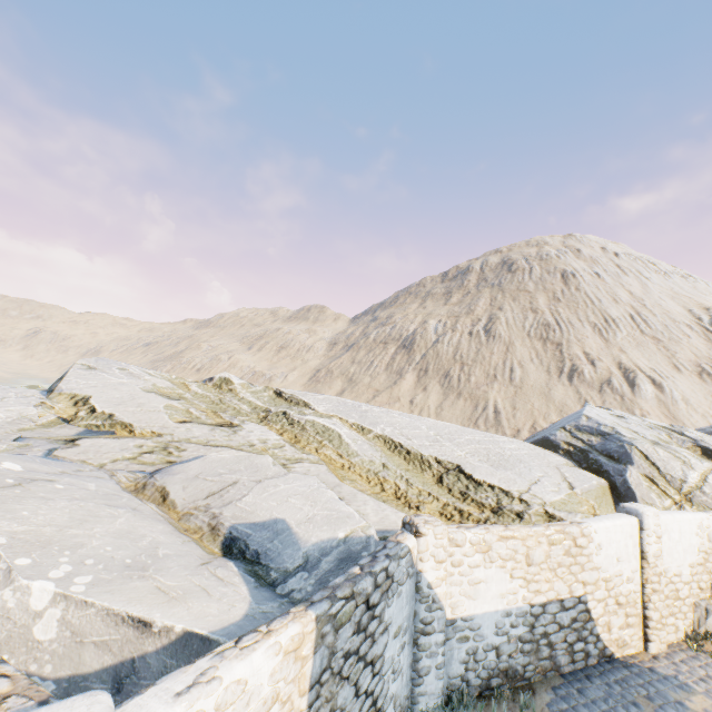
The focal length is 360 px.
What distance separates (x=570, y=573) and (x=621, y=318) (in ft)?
192

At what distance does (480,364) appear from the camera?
5153cm

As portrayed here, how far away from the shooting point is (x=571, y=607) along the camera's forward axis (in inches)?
310

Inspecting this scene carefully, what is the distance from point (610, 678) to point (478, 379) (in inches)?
1682

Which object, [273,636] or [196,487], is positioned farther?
[196,487]

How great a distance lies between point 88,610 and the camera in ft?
13.0

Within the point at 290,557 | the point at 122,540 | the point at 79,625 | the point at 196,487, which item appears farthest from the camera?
the point at 196,487

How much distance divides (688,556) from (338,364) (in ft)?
192

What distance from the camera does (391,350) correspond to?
64062mm

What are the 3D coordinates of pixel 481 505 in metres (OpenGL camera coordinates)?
(3.88, -4.64, -11.05)

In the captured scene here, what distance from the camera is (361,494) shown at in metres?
9.48

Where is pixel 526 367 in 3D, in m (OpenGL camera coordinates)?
(23.25, -1.59, -48.47)

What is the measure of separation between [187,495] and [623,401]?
4610 centimetres

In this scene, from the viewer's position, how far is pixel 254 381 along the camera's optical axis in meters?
66.5

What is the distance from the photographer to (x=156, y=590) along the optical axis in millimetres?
4492

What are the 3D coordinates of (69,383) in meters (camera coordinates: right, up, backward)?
(-10.01, -0.95, -12.45)

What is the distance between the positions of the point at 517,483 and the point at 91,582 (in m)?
11.6

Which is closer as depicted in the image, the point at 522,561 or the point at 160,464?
the point at 522,561

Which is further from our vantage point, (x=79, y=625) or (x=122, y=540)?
(x=122, y=540)

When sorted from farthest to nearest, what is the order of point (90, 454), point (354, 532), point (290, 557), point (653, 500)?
point (653, 500), point (90, 454), point (354, 532), point (290, 557)

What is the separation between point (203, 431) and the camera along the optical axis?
11.1m

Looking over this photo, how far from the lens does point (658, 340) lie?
4875cm

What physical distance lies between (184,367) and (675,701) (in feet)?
263
